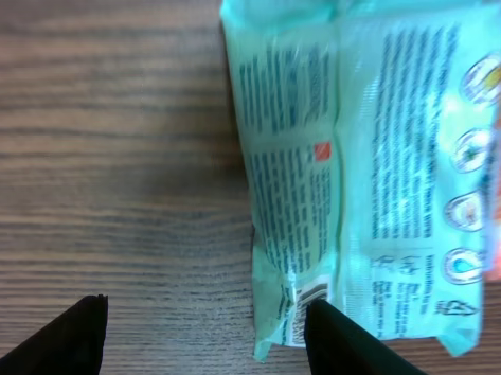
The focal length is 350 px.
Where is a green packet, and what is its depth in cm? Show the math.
Location: (364, 75)
Opposite edges: (249, 180), (481, 180)
Apparent span = 481 - 249 = 232 px
Actual span ≈ 6.7 cm
Distance from the camera = focal length × actual span / apparent span = 350 × 6.7 / 232 = 10.1 cm
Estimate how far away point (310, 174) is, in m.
0.10
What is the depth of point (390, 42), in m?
0.09
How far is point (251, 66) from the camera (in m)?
0.10
